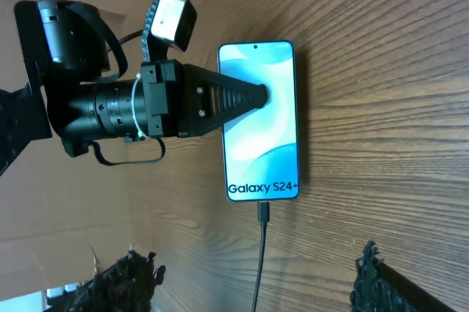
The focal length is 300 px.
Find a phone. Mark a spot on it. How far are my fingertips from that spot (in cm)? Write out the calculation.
Where the fingertips would meet: pixel (257, 270), depth ≈ 9.5 cm
Phone: pixel (258, 135), depth ≈ 29.7 cm
Ahead = object depth - fingertip depth = 29.7 - 9.5 = 20.2 cm
Right of the fingertips ≈ 0.2 cm
Down from the fingertips ≈ -6.1 cm
Distance = sqrt(ahead^2 + right^2 + down^2) = sqrt(20.2^2 + 0.2^2 + (-6.1)^2) = 21.1 cm
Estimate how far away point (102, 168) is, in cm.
87.8
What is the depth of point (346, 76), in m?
0.272
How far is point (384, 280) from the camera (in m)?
0.076
